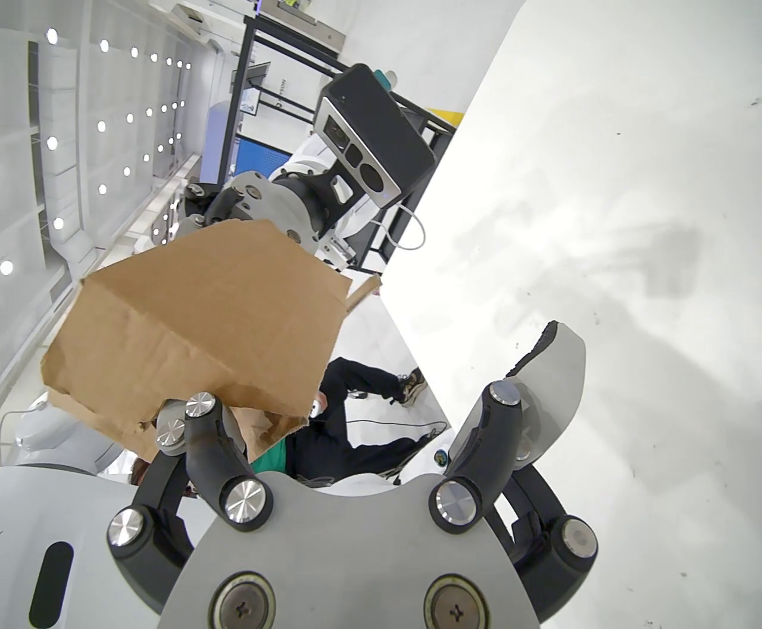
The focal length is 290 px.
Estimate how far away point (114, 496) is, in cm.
31.1
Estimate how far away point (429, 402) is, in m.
1.406
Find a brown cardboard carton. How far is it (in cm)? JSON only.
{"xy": [231, 311], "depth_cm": 11.4}
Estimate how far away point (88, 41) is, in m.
3.146
